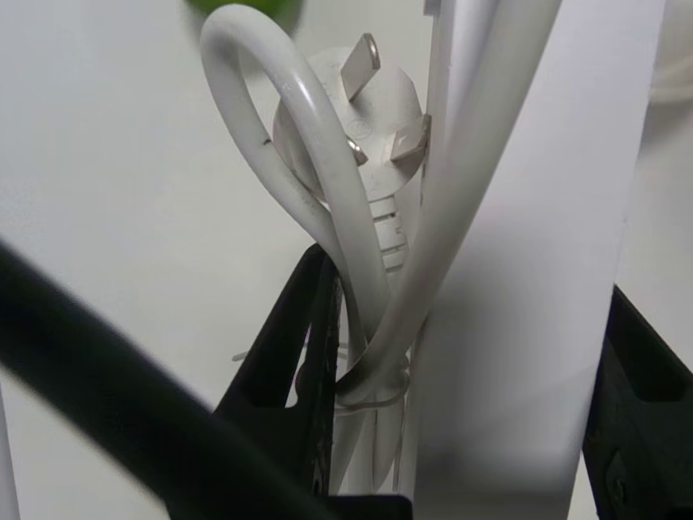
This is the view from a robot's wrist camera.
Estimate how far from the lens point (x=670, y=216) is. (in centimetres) 23.5 cm.
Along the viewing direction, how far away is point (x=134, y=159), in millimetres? 339 mm.
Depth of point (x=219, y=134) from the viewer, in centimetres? 31.3 cm.
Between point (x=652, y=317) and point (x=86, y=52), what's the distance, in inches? 14.4 in.
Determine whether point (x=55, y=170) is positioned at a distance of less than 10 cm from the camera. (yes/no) No.
